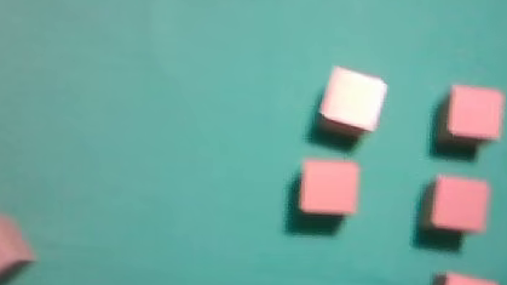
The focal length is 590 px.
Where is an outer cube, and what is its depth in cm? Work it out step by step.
Location: (353, 96)
Edges: (344, 133), (360, 73)
Size in the image = sqrt((360 - 344)^2 + (133 - 73)^2) = 62 px
Actual size ≈ 3.5 cm
Distance from the camera = focal length * actual size / size in the image = 590 * 3.5 / 62 = 33.3 cm
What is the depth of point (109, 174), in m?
0.344
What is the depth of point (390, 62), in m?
0.376
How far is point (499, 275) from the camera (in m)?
0.366
